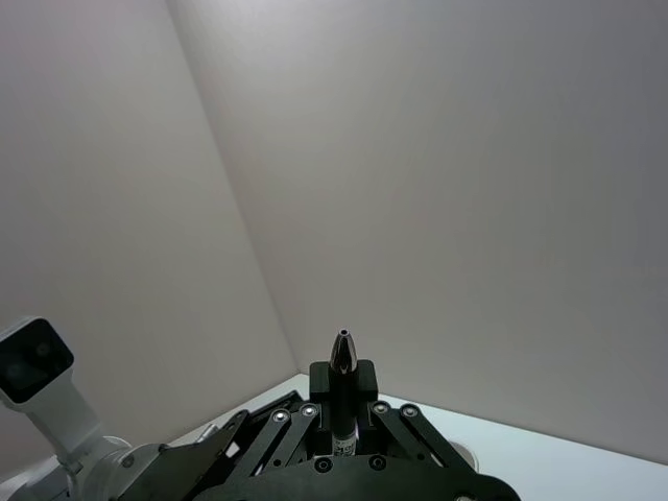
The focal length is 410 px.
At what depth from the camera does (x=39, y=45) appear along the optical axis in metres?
0.813

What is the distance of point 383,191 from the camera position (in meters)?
0.579

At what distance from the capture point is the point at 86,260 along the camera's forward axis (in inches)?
32.35

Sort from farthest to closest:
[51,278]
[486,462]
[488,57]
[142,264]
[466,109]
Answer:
[142,264] > [51,278] > [486,462] > [466,109] > [488,57]

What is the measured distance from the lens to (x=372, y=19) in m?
0.499

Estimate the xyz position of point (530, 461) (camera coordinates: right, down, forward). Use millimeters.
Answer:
(219, 233, 450)

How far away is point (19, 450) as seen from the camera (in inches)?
27.25

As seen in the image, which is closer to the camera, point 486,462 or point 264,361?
point 486,462

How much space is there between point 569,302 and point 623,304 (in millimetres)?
49

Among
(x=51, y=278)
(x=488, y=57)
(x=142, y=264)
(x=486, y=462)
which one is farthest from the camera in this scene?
(x=142, y=264)

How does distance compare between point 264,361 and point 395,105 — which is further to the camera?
point 264,361

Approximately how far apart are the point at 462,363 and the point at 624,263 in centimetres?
25.8

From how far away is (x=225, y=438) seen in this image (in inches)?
9.78

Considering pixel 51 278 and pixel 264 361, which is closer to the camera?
pixel 51 278

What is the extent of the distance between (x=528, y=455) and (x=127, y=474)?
0.412m

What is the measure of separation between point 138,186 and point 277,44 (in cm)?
44.6

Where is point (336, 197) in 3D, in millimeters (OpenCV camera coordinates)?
(7, -87, 674)

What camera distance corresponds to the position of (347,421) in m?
0.159

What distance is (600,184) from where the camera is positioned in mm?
354

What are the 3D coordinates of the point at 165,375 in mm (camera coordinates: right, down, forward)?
(-359, 268, 882)

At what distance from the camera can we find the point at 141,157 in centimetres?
90.4

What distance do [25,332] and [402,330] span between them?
0.496 metres

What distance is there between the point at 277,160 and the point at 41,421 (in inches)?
23.87
